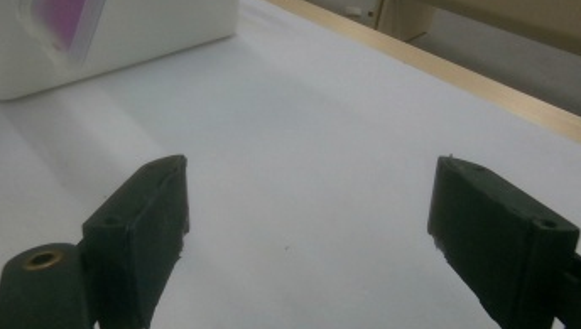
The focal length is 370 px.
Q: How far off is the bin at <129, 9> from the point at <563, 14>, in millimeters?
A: Approximately 1482 millimeters
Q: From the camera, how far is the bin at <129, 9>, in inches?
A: Approximately 12.9 inches
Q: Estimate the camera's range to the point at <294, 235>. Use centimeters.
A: Approximately 23.4 centimeters
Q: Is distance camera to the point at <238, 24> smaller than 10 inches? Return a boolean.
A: False
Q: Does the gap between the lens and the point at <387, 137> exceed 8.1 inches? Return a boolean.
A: True
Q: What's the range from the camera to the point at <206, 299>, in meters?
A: Approximately 0.198 meters
